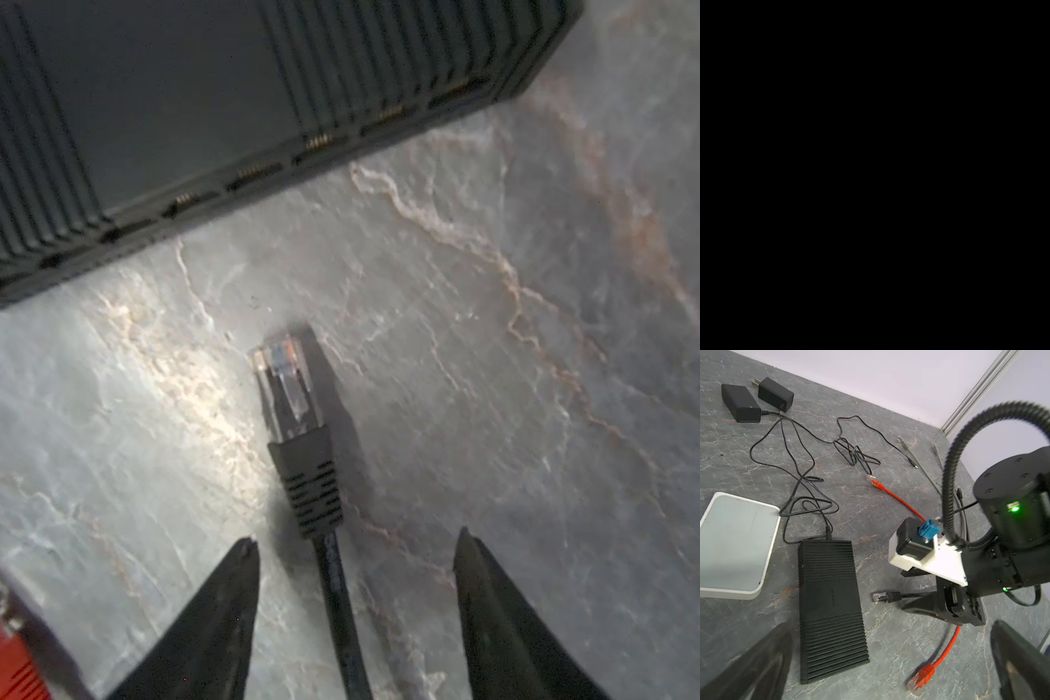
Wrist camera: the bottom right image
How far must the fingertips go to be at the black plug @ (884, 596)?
19.6 cm
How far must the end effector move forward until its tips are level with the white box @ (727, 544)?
11.4 cm
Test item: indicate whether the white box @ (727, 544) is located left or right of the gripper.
left
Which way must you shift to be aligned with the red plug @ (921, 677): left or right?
right
